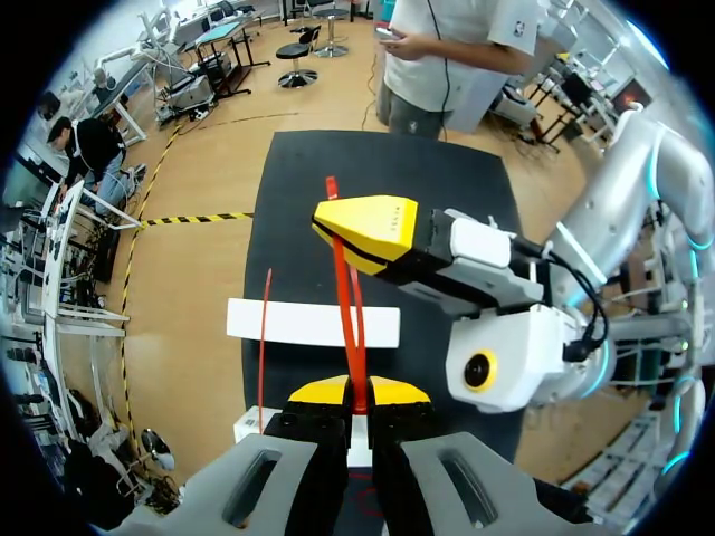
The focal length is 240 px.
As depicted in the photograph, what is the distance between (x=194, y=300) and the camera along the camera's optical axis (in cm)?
115.5

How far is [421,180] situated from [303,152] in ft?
1.003

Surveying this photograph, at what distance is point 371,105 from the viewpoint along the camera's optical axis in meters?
1.538

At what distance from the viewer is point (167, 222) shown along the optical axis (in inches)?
48.35

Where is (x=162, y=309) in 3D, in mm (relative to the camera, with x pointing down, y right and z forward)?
(219, -1302, 1118)

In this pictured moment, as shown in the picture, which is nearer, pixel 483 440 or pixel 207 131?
pixel 483 440

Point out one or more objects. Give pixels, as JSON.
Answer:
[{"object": "thin red strap", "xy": [349, 313]}]

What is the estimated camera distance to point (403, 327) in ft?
1.531

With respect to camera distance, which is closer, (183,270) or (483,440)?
(483,440)

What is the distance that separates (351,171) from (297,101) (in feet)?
5.335

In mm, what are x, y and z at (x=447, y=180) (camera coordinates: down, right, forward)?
(-246, 217, 546)

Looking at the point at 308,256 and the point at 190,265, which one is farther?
the point at 190,265

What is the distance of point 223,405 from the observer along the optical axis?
1.052 metres

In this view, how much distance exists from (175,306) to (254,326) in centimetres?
128.2

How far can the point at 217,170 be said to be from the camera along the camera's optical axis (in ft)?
4.366

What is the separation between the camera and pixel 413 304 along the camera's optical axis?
478 mm

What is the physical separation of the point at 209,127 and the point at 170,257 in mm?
1168

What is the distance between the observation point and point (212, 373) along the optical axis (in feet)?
3.561
